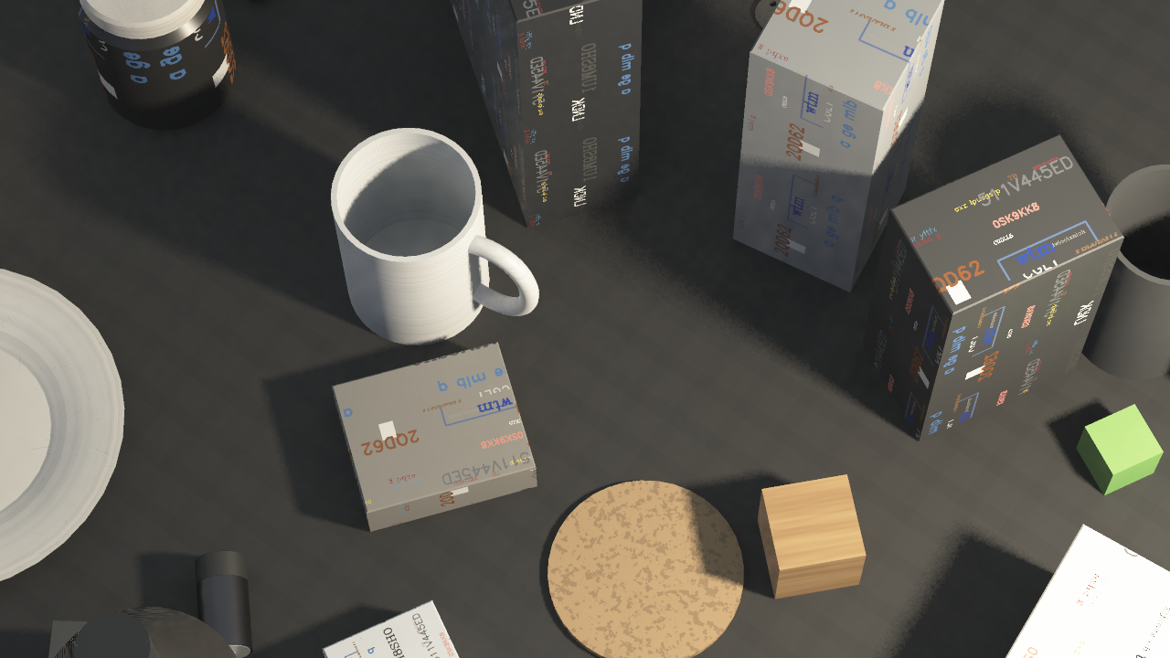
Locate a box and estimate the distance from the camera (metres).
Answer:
[831,129], 1.365 metres

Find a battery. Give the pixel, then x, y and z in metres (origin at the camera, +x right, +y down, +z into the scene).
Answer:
(225, 598), at (-0.180, 0.134, 1.412)

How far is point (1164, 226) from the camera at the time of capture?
1.46 metres

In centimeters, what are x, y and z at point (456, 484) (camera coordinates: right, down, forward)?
(-6.5, 7.9, 143.4)

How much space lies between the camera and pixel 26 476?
4.801ft

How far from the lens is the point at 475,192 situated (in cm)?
142.0

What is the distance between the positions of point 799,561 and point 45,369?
0.41 m

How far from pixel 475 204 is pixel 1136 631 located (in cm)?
38.5

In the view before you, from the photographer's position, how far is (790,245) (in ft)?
4.90

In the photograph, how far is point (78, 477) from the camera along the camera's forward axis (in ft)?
4.77

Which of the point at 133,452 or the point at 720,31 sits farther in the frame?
the point at 720,31

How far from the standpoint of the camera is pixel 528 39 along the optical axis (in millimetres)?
1345

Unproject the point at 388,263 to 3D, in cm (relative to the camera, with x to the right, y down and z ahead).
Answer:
(-9.8, -3.3, 140.8)

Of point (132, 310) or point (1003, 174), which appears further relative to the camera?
point (132, 310)

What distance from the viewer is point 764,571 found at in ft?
4.73

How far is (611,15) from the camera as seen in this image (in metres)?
1.35

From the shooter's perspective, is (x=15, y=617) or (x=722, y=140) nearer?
(x=15, y=617)

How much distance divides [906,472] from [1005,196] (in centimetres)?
18.1

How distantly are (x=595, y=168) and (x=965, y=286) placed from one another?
24.0 centimetres
